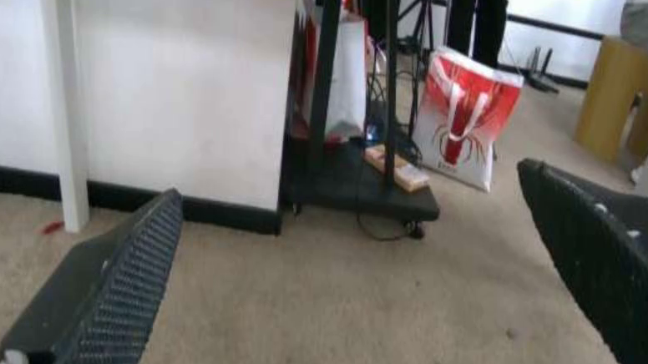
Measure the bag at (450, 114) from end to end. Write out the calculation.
True size ≈ 26.0 cm
Edge pixels: (420, 105), (501, 130)
Size in pixels = sqrt((501 - 420)^2 + (130 - 105)^2) = 85 px
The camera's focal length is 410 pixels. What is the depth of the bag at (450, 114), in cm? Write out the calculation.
Depth = focal length * true size / size in pixels = 410 * 26.0 / 85 = 125.4 cm
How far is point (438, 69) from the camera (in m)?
1.332
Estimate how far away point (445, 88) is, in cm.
131.5
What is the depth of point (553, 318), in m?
0.906
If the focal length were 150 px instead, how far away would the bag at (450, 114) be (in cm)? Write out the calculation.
Depth = focal length * true size / size in pixels = 150 * 26.0 / 85 = 45.9 cm
